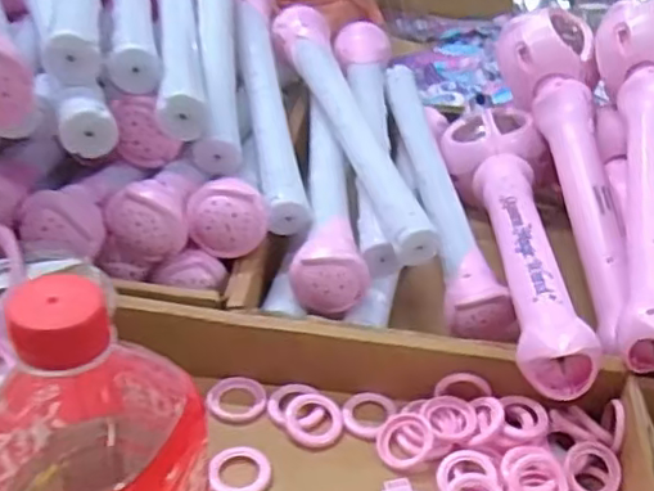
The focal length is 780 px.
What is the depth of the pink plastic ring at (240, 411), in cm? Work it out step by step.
Edge pixels: (206, 399), (267, 399)
Actual size ≈ 4.0 cm
Size in the image = 267 − 206 = 61 px
Depth = focal length × actual size / size in the image = 780 × 4.0 / 61 = 51.1 cm
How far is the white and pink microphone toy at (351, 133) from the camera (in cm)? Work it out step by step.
Edge pixels: (288, 6), (430, 260)
Actual size ≈ 23.2 cm
Size in the image = √((430 − 288)² + (260 − 6)²) = 291 px
Depth = focal length × actual size / size in the image = 780 × 23.2 / 291 = 62.2 cm
